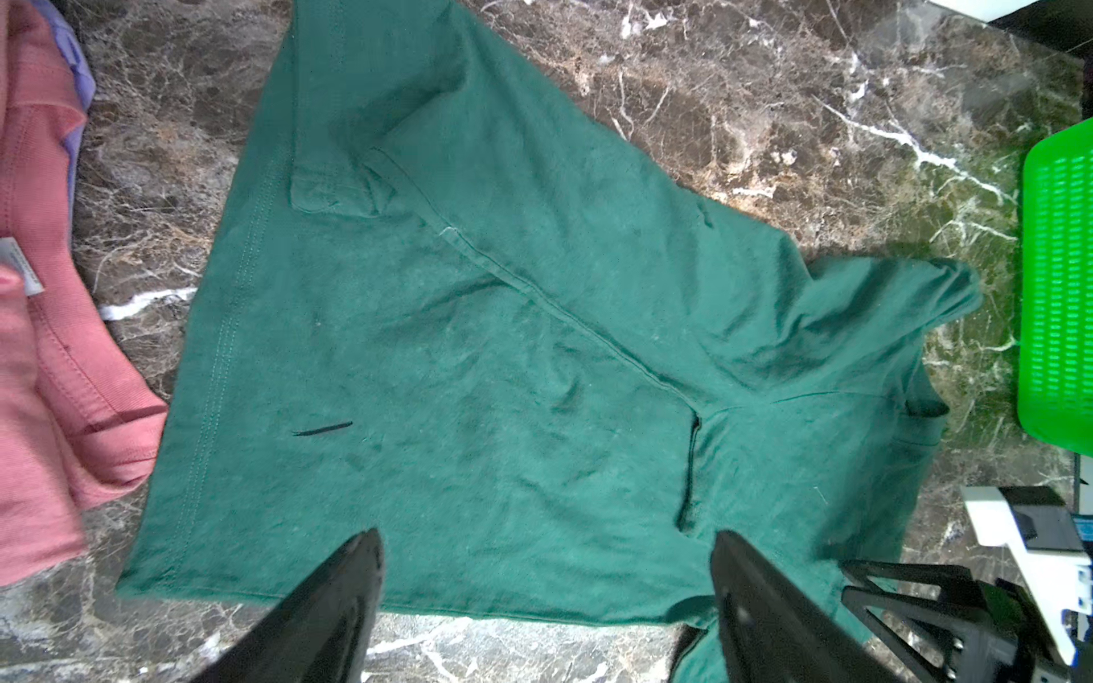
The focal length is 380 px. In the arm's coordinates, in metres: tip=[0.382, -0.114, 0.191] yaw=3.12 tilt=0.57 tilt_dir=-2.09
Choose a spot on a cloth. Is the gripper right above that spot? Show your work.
Cloth: pixel (582, 363)
Going straight down, the gripper lands at: (463, 417)
Gap right in the picture ≈ 0.086 m
Gap up in the picture ≈ 0.032 m
Picture right, in the arm's axes = (cos(yaw), sin(yaw)) = (cos(3.12), sin(3.12)) = (-1.000, 0.022)
Picture up, in the arm's axes = (-sin(yaw), cos(yaw)) = (-0.022, -1.000)
Move = gap right × picture right + gap up × picture up = 0.086 × (-1.000, 0.022) + 0.032 × (-0.022, -1.000) = (-0.087, -0.030) m
New position = tip + move = (0.382, -0.114) + (-0.087, -0.030) = (0.295, -0.144) m
Length of the move = √((-0.087)² + (-0.030)²) = 0.092 m
Lined up (within 0.02 m)? 0.092 ≥ 0.02, so no
